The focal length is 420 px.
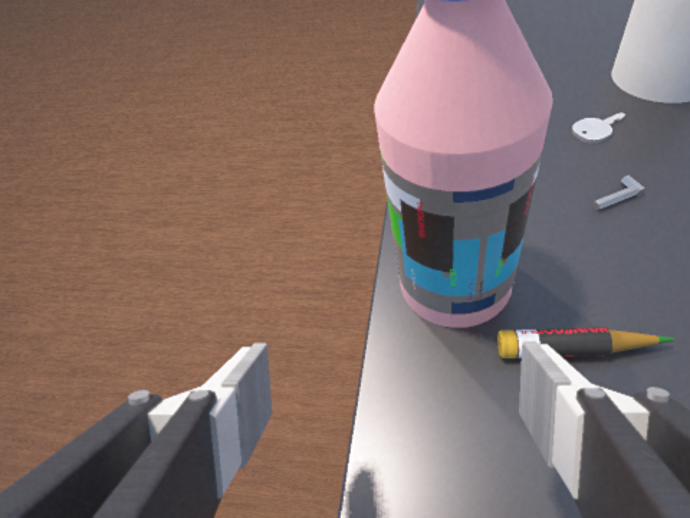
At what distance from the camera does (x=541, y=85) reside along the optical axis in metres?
0.148

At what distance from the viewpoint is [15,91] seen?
7.501ft

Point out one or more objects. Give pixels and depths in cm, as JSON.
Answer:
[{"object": "hex key", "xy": [621, 194], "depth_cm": 27.0}, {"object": "bottle", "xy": [462, 157], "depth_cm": 14.7}, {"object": "marker", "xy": [575, 341], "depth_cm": 20.8}, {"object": "mug", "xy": [680, 46], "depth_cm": 29.6}]

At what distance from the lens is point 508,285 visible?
0.739ft

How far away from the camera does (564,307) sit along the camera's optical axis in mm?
236

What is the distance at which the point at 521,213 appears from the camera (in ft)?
0.591

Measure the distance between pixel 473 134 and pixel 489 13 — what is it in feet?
0.121

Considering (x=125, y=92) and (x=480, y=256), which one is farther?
(x=125, y=92)

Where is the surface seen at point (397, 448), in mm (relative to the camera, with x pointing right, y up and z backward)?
(26, -94, -208)

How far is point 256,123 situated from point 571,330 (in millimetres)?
1688

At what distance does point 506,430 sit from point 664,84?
30.9 cm

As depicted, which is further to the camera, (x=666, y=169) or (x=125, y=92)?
(x=125, y=92)

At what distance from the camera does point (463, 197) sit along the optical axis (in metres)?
0.162

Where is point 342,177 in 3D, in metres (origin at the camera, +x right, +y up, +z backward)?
(-0.004, 0.272, -1.427)

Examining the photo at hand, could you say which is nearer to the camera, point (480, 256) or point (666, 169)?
point (480, 256)

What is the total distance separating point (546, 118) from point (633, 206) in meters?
0.171

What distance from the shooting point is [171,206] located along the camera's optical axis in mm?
1493

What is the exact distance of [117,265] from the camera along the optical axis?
1.361m
